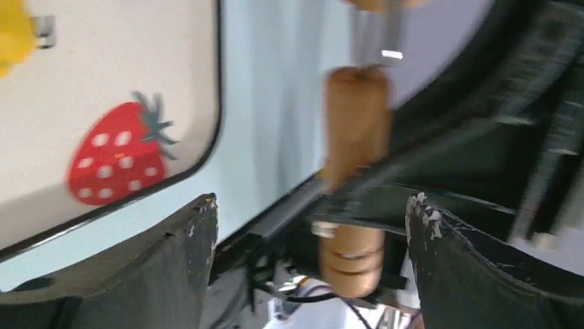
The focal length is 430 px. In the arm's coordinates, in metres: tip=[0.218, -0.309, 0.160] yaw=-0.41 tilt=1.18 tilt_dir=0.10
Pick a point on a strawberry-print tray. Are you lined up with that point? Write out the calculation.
Strawberry-print tray: pixel (29, 150)
Spot straight below the gripper: (27, 137)
Gap right in the picture: about 0.000 m
Gap up in the picture: about -0.007 m
Picture right, in the arm's axes = (cos(yaw), sin(yaw)) = (cos(-0.41), sin(-0.41)) = (0.917, -0.399)
Picture up, in the arm's axes = (-sin(yaw), cos(yaw)) = (0.399, 0.917)
Move = gap right * picture right + gap up * picture up = 0.000 * (0.917, -0.399) + (-0.007) * (0.399, 0.917) = (-0.003, -0.006) m
Goal = tip + move = (0.218, -0.309) + (-0.003, -0.006) = (0.215, -0.315) m
Distance to move = sqrt((-0.003)^2 + (-0.006)^2) = 0.007 m
Lined up (within 0.02 m)? 0.007 < 0.02, so yes
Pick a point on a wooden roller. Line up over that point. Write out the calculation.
Wooden roller: pixel (357, 110)
Spot straight below the gripper: (27, 137)
Gap right in the picture: about 0.039 m
Gap up in the picture: about 0.023 m
Picture right, in the arm's axes = (cos(yaw), sin(yaw)) = (cos(-0.41), sin(-0.41)) = (0.917, -0.399)
Picture up, in the arm's axes = (-sin(yaw), cos(yaw)) = (0.399, 0.917)
Move = gap right * picture right + gap up * picture up = 0.039 * (0.917, -0.399) + 0.023 * (0.399, 0.917) = (0.045, 0.006) m
Goal = tip + move = (0.218, -0.309) + (0.045, 0.006) = (0.263, -0.303) m
Distance to move = sqrt(0.045^2 + 0.006^2) = 0.045 m
Lined up before moving (within 0.02 m)? 0.045 >= 0.02, so no
